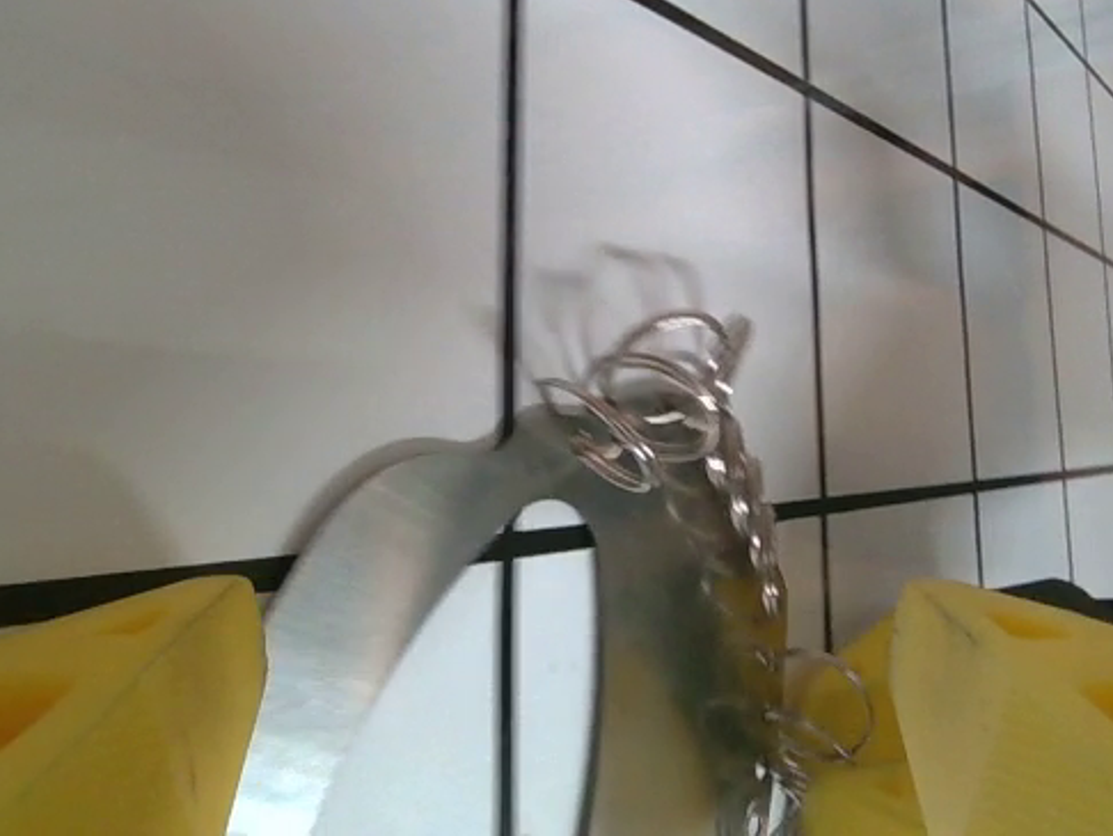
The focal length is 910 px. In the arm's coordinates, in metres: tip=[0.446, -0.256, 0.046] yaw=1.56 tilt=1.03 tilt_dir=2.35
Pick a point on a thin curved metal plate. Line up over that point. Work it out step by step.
Thin curved metal plate: pixel (397, 539)
Going straight down, the gripper lands at: (366, 590)
Error right in the picture ≈ 0.005 m
Error up in the picture ≈ 0.006 m
Picture right, in the arm's axes = (cos(yaw), sin(yaw)) = (cos(1.56), sin(1.56)) = (0.011, 1.000)
Picture up, in the arm's axes = (-sin(yaw), cos(yaw)) = (-1.000, 0.011)
Move = error right · picture right + error up · picture up = 0.005 · (0.011, 1.000) + 0.006 · (-1.000, 0.011) = (-0.006, 0.005) m
Target = tip + move = (0.446, -0.256) + (-0.006, 0.005) = (0.440, -0.251) m
Length of the move = √((-0.006)² + 0.005²) = 0.008 m
Already lined up (within 0.02 m)? 0.008 < 0.02, so yes
